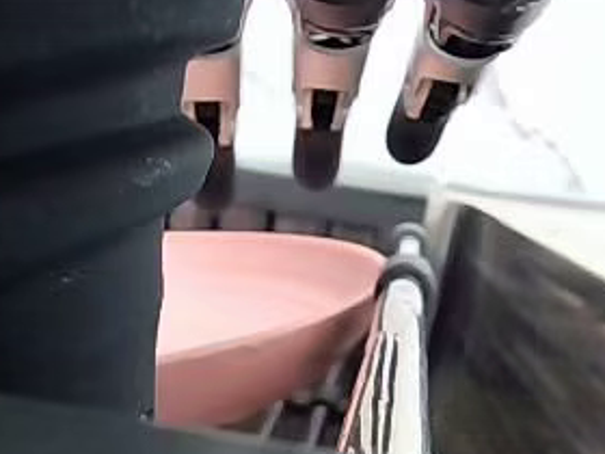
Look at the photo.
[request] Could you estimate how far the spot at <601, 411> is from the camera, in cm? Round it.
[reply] 15
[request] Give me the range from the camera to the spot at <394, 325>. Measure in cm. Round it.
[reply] 12
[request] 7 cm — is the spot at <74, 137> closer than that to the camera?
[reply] yes
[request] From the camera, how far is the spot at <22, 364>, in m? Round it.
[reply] 0.05
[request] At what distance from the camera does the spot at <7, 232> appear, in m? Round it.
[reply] 0.05
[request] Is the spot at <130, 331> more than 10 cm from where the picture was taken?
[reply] no
